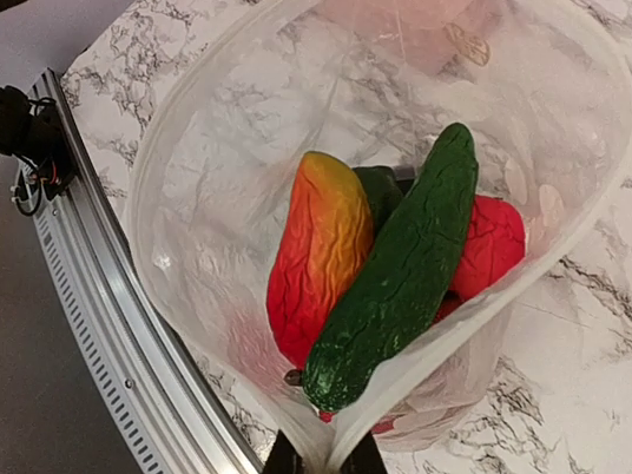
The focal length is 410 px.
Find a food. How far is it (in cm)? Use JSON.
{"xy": [390, 304], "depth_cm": 15.8}
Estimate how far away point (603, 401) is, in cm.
24.9
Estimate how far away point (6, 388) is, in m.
0.466
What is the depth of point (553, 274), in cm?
29.1
